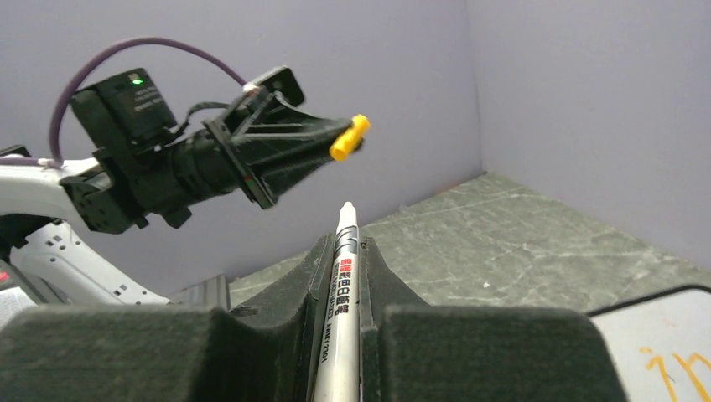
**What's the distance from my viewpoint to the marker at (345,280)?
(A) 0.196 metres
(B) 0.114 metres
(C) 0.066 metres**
(B)

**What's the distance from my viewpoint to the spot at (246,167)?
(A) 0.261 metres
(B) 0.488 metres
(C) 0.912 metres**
(A)

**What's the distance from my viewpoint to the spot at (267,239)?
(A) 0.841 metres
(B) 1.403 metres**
(A)

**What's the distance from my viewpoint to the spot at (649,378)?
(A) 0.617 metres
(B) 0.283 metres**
(B)

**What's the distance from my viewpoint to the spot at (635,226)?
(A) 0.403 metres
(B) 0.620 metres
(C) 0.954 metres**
(B)

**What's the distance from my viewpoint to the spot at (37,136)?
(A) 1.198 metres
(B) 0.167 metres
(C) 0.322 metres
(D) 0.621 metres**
(D)

